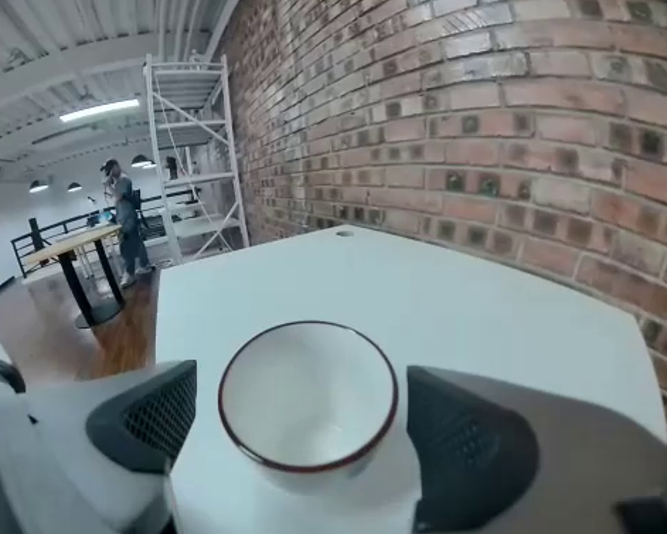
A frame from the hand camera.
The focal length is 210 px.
From the look of it, the surface at <282, 82> is 31 inches from the camera.
Between the surface at <249, 88> and the surface at <456, 299>, the one closer to the camera is the surface at <456, 299>.
Relative to the surface at <254, 327>, the surface at <462, 257> is further back by 8 inches.
Comparing the surface at <387, 262> and the surface at <115, 351>, the smaller distance from the camera belongs to the surface at <387, 262>.
In the real scene, the surface at <115, 351> and the surface at <456, 299> are separated by 76 inches, point to point.
The direct distance between the surface at <462, 257> and the surface at <282, 82> works out to 40 inches.
